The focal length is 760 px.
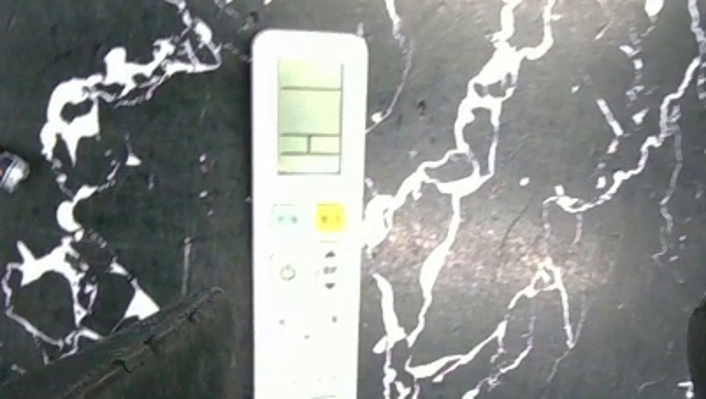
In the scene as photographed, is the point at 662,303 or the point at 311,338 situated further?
the point at 662,303

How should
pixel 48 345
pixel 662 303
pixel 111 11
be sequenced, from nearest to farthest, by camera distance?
pixel 111 11 → pixel 48 345 → pixel 662 303

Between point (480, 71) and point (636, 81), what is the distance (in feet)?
0.205

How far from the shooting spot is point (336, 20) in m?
0.262

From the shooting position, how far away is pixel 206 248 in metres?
0.277

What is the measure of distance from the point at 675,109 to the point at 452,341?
4.99 inches

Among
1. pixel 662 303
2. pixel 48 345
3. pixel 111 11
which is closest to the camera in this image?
pixel 111 11

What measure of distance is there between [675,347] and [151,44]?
0.238 meters

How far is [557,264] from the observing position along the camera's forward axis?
0.964 feet

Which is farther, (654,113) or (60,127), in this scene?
(654,113)

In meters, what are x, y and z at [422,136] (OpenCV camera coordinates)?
(0.026, -0.023, 0.276)

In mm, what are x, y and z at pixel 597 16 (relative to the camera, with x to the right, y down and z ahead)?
(90, -67, 271)

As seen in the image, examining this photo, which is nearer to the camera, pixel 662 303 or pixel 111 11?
pixel 111 11

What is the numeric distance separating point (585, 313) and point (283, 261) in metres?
0.128

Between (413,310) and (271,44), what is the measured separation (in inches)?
4.47

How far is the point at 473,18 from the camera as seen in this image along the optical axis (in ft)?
0.876

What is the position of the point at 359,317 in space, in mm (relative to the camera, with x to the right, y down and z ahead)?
(3, 45, 290)

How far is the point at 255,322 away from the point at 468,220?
0.086 m

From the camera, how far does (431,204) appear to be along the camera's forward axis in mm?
282

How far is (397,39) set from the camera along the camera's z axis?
10.48 inches

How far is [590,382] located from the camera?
12.17 inches

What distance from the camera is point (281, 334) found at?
0.873 feet

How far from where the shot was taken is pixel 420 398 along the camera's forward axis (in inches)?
11.88
